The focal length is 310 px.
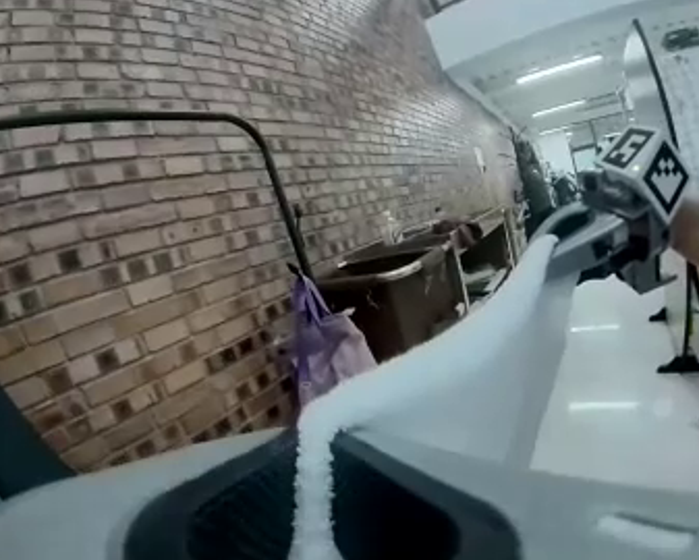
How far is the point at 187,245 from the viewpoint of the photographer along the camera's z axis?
30.62 inches

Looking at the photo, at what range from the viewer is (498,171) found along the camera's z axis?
4.208 m

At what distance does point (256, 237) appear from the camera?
0.963 metres

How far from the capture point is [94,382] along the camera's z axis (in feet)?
1.831

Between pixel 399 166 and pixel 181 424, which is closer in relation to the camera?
pixel 181 424

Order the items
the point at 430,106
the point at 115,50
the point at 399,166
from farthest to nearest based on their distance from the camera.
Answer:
the point at 430,106 → the point at 399,166 → the point at 115,50

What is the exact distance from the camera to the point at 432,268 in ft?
2.895

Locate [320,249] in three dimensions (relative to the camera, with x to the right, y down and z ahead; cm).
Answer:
(-11.1, -11.6, 119.2)

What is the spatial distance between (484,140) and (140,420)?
4486mm

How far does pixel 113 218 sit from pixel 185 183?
231 millimetres

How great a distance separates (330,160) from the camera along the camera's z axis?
129.8 centimetres

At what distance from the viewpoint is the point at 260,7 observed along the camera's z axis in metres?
1.051

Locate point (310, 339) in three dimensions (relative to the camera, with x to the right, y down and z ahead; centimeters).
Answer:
(-10.2, 15.5, 80.3)

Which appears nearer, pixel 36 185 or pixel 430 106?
pixel 36 185

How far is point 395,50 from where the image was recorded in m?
2.037

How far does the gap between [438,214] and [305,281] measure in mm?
1619

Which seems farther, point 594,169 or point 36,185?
point 36,185

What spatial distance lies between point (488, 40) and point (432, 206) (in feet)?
7.148

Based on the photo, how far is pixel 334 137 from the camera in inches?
52.61

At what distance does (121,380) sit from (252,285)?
1.509 ft

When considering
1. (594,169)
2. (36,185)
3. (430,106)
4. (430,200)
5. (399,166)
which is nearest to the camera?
(594,169)

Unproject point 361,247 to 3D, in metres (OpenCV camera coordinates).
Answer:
(0.057, -0.145, 1.402)

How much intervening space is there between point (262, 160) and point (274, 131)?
0.148 metres
